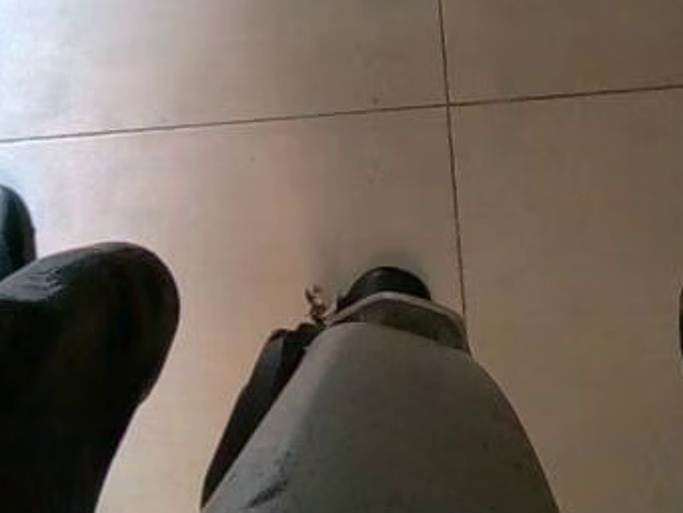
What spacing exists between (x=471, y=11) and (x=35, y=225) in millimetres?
382

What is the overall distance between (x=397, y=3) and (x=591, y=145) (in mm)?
185

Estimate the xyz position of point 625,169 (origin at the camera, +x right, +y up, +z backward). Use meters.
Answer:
(0.217, 0.067, -0.610)

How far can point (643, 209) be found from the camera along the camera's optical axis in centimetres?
61.3

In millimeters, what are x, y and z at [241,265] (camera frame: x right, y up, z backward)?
(-79, -7, -631)

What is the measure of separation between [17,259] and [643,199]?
19.16 inches

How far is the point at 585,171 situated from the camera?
2.007ft

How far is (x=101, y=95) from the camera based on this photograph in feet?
2.07

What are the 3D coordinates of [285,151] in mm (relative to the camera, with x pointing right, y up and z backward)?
(-45, 82, -623)

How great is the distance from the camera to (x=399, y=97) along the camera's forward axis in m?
0.61

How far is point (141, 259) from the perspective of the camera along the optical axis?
0.10m

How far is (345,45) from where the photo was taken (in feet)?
2.01

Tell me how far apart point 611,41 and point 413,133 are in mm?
167

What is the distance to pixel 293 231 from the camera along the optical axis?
627 mm

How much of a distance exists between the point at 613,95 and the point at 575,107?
0.100ft

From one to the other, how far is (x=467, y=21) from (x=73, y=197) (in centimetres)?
33.8

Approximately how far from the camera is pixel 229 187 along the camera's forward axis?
0.63 meters

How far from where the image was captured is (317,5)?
2.009 feet
